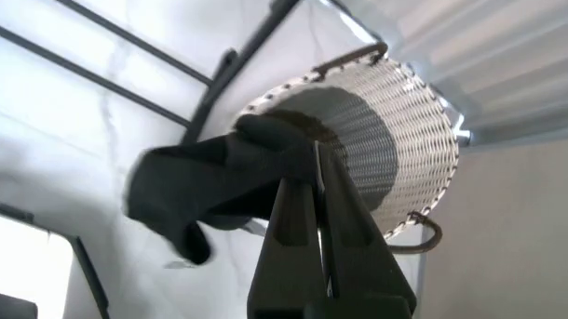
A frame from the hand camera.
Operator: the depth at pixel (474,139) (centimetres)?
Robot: 143.0 centimetres or so.
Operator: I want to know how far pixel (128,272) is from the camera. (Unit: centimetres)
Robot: The depth is 67.8 centimetres.
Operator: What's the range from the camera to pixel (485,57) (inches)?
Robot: 42.3 inches.
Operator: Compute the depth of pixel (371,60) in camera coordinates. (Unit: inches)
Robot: I'd estimate 20.4 inches.
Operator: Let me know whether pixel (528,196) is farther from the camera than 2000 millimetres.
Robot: No.
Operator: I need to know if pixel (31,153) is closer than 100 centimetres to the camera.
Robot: Yes.
